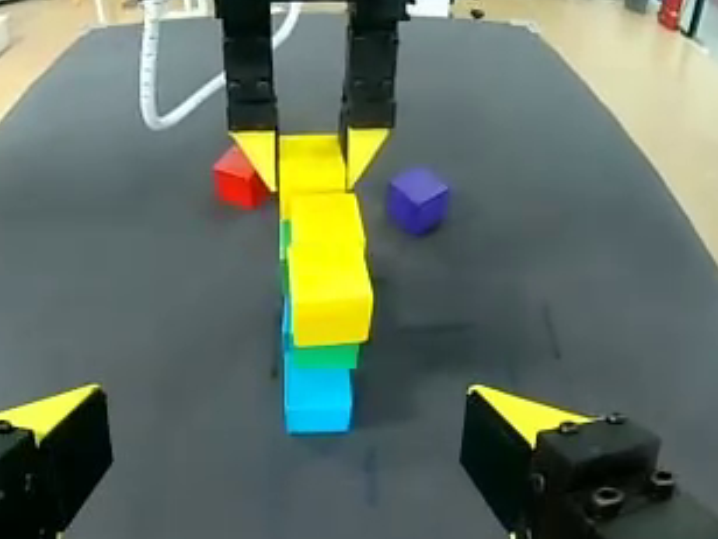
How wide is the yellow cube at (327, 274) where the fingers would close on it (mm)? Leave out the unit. 30
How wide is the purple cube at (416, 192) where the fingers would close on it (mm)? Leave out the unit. 41
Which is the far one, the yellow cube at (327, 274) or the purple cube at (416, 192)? purple cube
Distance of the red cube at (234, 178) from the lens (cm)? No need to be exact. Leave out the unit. 34
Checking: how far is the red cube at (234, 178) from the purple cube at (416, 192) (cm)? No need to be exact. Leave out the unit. 12
